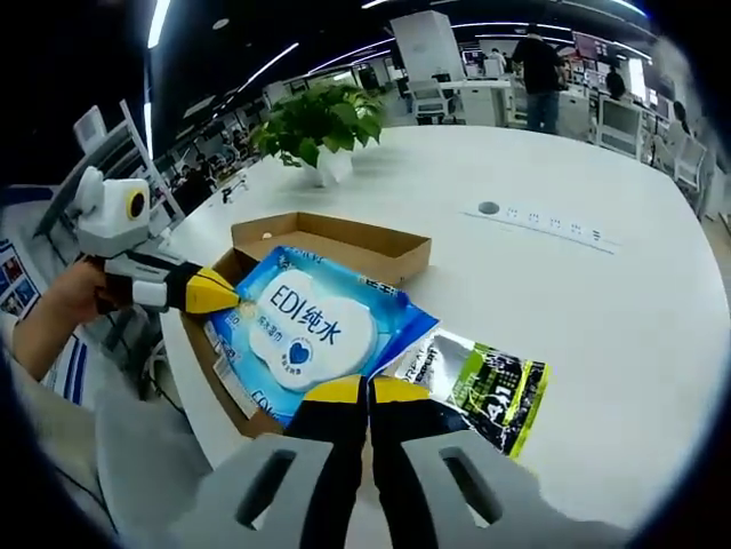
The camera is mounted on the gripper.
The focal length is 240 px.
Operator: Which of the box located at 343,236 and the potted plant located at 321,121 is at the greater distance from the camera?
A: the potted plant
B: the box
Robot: A
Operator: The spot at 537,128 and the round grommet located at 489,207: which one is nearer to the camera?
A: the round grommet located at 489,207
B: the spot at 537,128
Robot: A
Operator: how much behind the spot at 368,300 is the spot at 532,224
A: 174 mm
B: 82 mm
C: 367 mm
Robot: A
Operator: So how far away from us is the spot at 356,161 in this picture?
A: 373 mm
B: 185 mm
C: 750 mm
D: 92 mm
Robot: C
